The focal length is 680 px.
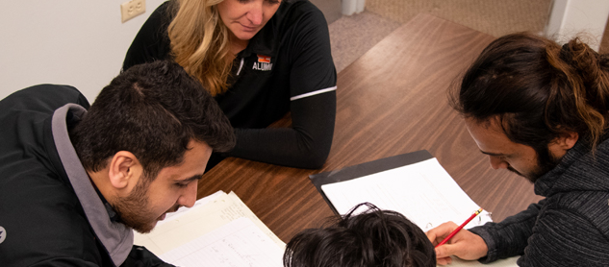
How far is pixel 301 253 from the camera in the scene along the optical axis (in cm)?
99

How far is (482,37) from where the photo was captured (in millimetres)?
2095

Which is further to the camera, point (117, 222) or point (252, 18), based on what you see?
point (252, 18)

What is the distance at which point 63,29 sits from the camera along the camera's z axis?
2673 mm

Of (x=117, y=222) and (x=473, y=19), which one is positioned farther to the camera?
(x=473, y=19)

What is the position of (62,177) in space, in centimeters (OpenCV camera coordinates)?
(-41, 7, 114)

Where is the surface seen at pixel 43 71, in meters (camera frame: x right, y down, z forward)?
(-1.02, -0.24, 2.68)

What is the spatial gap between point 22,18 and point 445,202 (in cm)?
175

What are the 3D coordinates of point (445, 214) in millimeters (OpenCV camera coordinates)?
(311, 179, 1493)

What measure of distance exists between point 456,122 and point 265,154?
0.51 metres

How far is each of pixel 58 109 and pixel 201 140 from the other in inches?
10.2

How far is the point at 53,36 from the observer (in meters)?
2.65

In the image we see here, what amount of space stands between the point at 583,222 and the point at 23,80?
7.19 feet

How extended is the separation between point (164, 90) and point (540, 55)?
2.02 feet

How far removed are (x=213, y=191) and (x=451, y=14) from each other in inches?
107

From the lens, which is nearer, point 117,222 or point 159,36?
point 117,222

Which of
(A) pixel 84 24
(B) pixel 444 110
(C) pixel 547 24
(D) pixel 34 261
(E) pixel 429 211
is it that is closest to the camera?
(D) pixel 34 261

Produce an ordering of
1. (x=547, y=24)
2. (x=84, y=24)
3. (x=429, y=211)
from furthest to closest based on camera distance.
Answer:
(x=547, y=24) > (x=84, y=24) > (x=429, y=211)

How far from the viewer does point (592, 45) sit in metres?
1.36

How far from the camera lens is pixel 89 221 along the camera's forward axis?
114cm

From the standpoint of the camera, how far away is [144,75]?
1.14m

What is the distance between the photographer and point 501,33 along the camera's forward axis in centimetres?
370

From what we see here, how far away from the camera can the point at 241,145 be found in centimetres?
159
